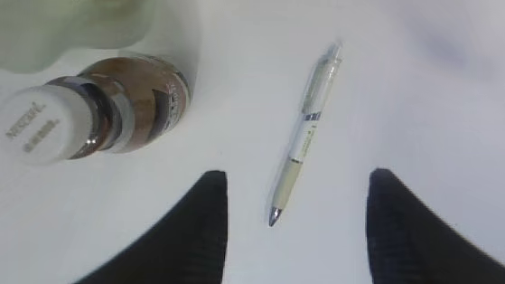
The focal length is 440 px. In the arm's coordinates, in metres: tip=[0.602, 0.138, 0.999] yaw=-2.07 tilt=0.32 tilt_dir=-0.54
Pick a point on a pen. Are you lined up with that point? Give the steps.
Pen: pixel (305, 135)
Where the gripper would land: (289, 110)
Error right in the image ≈ 0.013 m
Error up in the image ≈ -0.017 m
Image right, in the arm's axes = (cos(yaw), sin(yaw)) = (cos(-2.07), sin(-2.07)) = (-0.479, -0.878)
Image up, in the arm's axes = (-sin(yaw), cos(yaw)) = (0.878, -0.479)
Move = error right * image right + error up * image up = 0.013 * (-0.479, -0.878) + (-0.017) * (0.878, -0.479) = (-0.021, -0.003) m
New position = tip + move = (0.602, 0.138) + (-0.021, -0.003) = (0.581, 0.135) m
Distance to move = sqrt((-0.021)^2 + (-0.003)^2) = 0.021 m
Lined up (within 0.02 m)? 0.021 >= 0.02, so no
